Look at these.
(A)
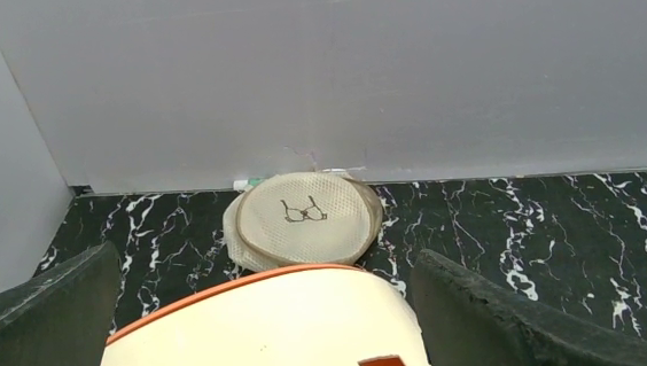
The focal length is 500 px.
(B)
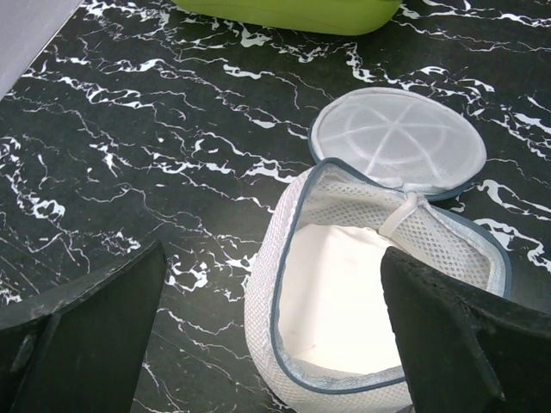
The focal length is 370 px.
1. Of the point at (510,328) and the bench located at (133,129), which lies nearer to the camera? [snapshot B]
the point at (510,328)
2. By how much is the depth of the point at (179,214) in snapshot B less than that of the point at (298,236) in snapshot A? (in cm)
16.9 centimetres
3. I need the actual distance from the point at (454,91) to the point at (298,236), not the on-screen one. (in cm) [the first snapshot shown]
26.5 centimetres
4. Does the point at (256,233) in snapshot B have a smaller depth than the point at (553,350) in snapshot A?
no
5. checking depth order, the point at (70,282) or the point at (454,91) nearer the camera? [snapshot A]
the point at (70,282)
